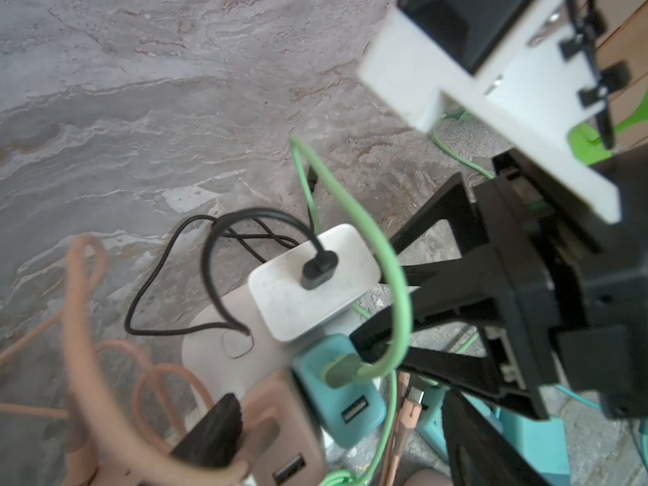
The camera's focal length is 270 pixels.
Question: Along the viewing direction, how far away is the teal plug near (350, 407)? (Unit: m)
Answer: 0.116 m

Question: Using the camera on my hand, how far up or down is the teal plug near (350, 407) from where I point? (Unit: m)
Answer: down by 0.022 m

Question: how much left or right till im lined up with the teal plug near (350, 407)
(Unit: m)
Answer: right by 0.004 m

